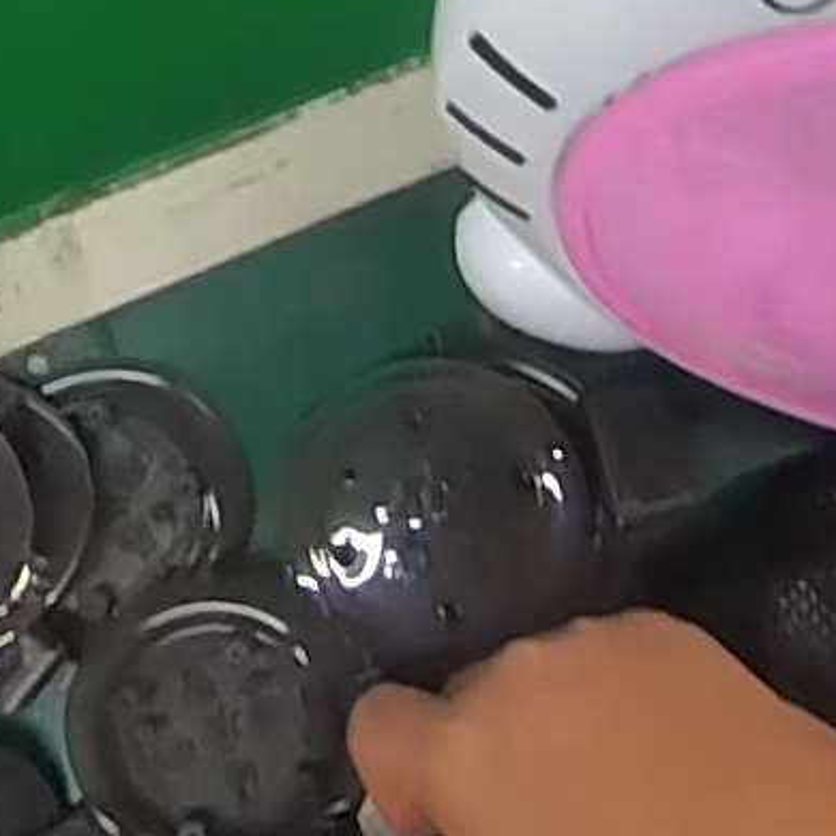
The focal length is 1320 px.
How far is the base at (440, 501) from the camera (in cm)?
39.9
